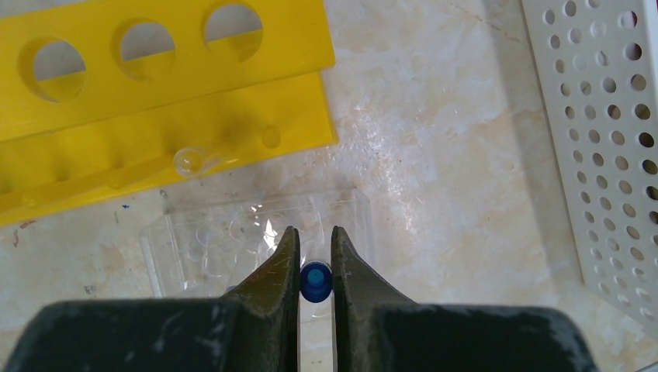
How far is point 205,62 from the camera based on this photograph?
121mm

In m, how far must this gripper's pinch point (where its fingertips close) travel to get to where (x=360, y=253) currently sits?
0.099

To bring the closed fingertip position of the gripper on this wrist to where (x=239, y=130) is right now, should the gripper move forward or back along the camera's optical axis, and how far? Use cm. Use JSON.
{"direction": "forward", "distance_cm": 5.3}

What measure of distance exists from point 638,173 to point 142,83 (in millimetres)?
243

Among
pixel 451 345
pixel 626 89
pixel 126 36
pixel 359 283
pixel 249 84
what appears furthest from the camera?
pixel 126 36

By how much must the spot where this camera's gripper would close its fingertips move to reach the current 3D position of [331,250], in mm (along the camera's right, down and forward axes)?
(5, 0, -37)

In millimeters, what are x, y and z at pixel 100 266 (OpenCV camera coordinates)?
(-153, 52, 222)

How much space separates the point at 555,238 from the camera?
0.255 meters

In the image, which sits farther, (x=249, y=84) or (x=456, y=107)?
(x=456, y=107)

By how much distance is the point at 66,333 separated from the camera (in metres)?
0.032

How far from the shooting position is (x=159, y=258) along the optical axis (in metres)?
0.225

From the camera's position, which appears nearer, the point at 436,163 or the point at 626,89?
the point at 626,89

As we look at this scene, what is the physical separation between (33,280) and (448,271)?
28.6 centimetres

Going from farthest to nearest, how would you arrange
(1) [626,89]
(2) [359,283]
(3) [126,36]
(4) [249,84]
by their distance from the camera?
1. (3) [126,36]
2. (1) [626,89]
3. (4) [249,84]
4. (2) [359,283]

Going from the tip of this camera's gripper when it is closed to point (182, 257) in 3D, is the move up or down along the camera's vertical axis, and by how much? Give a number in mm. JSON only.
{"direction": "down", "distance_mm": 27}

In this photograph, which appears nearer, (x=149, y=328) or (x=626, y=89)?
(x=149, y=328)

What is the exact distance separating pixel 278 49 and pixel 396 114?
0.119 m

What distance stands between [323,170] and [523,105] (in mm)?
147

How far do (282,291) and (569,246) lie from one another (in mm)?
267

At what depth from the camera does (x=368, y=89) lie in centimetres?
21.9

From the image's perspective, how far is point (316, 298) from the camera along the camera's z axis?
0.414 feet

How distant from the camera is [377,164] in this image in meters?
0.229

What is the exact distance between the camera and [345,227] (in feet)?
0.771

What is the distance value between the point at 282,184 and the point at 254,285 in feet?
0.473

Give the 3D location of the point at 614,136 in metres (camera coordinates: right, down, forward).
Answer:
(0.161, -0.029, 0.186)

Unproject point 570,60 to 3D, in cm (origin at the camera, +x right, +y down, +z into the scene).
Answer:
(14.2, -7.6, 19.5)

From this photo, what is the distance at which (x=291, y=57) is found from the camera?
12.3 cm
